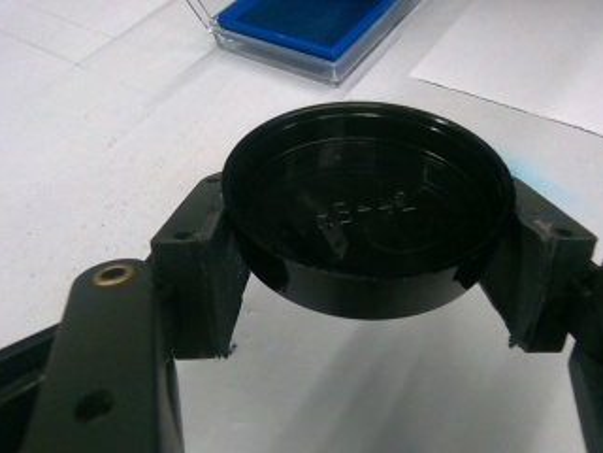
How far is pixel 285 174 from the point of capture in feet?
0.280

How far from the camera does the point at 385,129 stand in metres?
0.084

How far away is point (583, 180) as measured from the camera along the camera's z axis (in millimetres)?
149

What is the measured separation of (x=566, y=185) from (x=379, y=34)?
0.126 m

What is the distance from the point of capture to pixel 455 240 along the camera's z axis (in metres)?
0.075

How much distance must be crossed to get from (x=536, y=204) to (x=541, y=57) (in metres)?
0.164

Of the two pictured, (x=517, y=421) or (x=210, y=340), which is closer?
(x=210, y=340)

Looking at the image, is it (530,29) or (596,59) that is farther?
(530,29)

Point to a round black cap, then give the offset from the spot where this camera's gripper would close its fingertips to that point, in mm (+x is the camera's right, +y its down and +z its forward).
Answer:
(368, 221), offset (-1, 4, -27)

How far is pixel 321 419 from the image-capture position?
0.121 m

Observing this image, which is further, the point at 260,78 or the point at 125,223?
the point at 260,78

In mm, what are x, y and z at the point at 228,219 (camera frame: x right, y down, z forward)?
(-13, -1, 75)

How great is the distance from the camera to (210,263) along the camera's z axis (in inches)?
2.66

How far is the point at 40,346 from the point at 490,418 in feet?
0.364

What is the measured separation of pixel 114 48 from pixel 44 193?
0.118 m

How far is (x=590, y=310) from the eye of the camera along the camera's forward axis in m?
0.057

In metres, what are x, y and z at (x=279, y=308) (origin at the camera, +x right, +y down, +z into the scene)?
(-0.007, 0.029, 0.144)

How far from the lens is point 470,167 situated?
79mm
